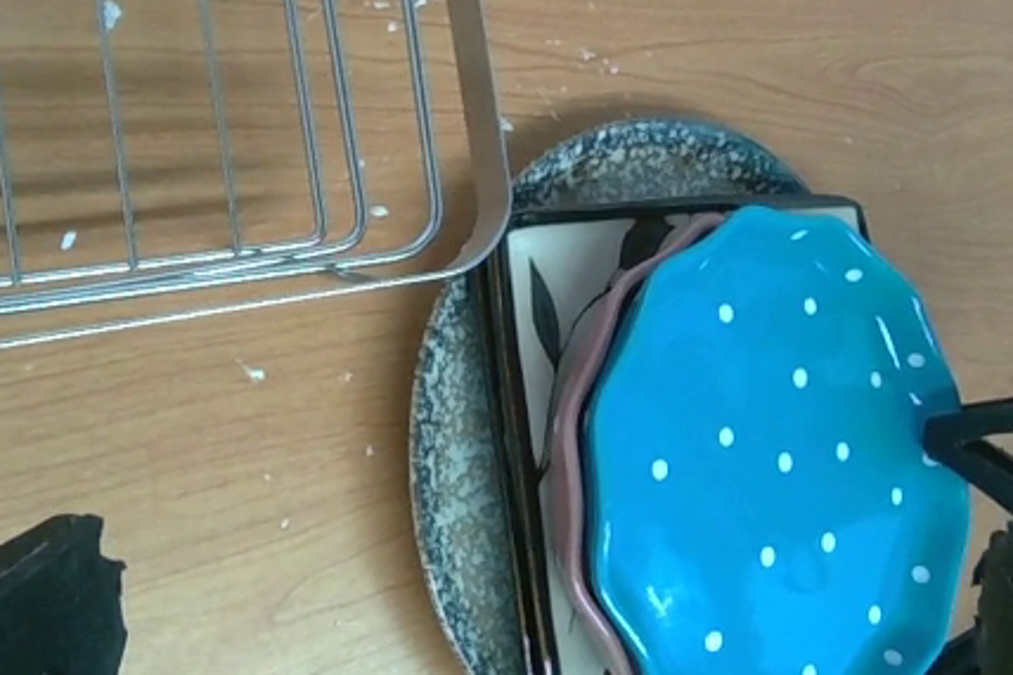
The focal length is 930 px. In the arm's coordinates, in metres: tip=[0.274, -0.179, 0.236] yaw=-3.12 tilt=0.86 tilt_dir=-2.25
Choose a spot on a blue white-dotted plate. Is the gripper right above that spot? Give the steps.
Blue white-dotted plate: pixel (782, 470)
Going straight down, the gripper lands at: (99, 471)
Error right in the image ≈ 0.224 m
Error up in the image ≈ -0.004 m
Image right, in the arm's axes = (cos(yaw), sin(yaw)) = (cos(-3.12), sin(-3.12)) = (-1.000, -0.022)
Image up, in the arm's axes = (-sin(yaw), cos(yaw)) = (0.022, -1.000)
Move = error right · image right + error up · image up = 0.224 · (-1.000, -0.022) + (-0.004) · (0.022, -1.000) = (-0.224, -0.001) m
Goal = tip + move = (0.274, -0.179) + (-0.224, -0.001) = (0.050, -0.180) m
Length of the move = √((-0.224)² + (-0.001)²) = 0.224 m
Lined up (within 0.02 m)? 0.224 ≥ 0.02, so no
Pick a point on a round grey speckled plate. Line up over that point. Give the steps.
Round grey speckled plate: pixel (453, 425)
Going straight down, the gripper lands at: (99, 471)
Error right in the image ≈ 0.113 m
Error up in the image ≈ 0.014 m
Image right, in the arm's axes = (cos(yaw), sin(yaw)) = (cos(-3.12), sin(-3.12)) = (-1.000, -0.022)
Image up, in the arm's axes = (-sin(yaw), cos(yaw)) = (0.022, -1.000)
Move = error right · image right + error up · image up = 0.113 · (-1.000, -0.022) + 0.014 · (0.022, -1.000) = (-0.113, -0.016) m
Goal = tip + move = (0.274, -0.179) + (-0.113, -0.016) = (0.161, -0.195) m
Length of the move = √((-0.113)² + (-0.016)²) = 0.114 m
Already lined up (within 0.02 m)? 0.114 ≥ 0.02, so no
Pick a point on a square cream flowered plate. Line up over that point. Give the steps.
Square cream flowered plate: pixel (545, 332)
Going straight down, the gripper lands at: (99, 471)
Error right in the image ≈ 0.136 m
Error up in the image ≈ 0.045 m
Image right, in the arm's axes = (cos(yaw), sin(yaw)) = (cos(-3.12), sin(-3.12)) = (-1.000, -0.022)
Image up, in the arm's axes = (-sin(yaw), cos(yaw)) = (0.022, -1.000)
Move = error right · image right + error up · image up = 0.136 · (-1.000, -0.022) + 0.045 · (0.022, -1.000) = (-0.135, -0.048) m
Goal = tip + move = (0.274, -0.179) + (-0.135, -0.048) = (0.139, -0.227) m
Length of the move = √((-0.135)² + (-0.048)²) = 0.143 m
Already lined up (within 0.02 m)? 0.143 ≥ 0.02, so no
